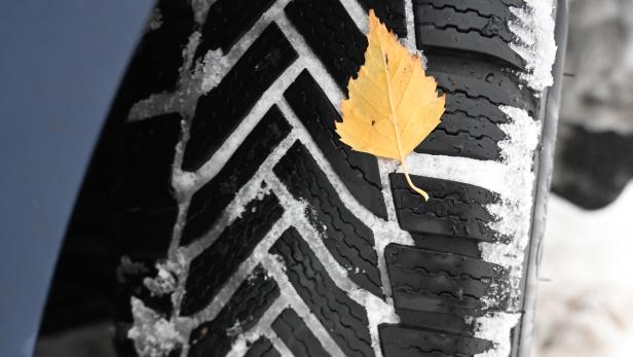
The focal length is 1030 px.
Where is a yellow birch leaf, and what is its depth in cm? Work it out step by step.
Position in the image: (389, 101)
Opposite edges: (371, 10), (416, 191)
Size in pixels = √((416 - 371)² + (191 - 10)²) = 187 px
Real size ≈ 6.8 cm
Distance = focal length × real size / size in pixels = 1030 × 6.8 / 187 = 37.5 cm
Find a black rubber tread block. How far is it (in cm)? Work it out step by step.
Position in the image: (332, 217)
Opposite edges: (289, 149), (381, 295)
Size in pixels = √((381 - 289)² + (295 - 149)²) = 173 px
Real size ≈ 6.4 cm
Distance = focal length × real size / size in pixels = 1030 × 6.4 / 173 = 38.1 cm
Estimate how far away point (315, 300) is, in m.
0.387
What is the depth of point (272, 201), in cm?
38.4
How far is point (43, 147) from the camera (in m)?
0.340
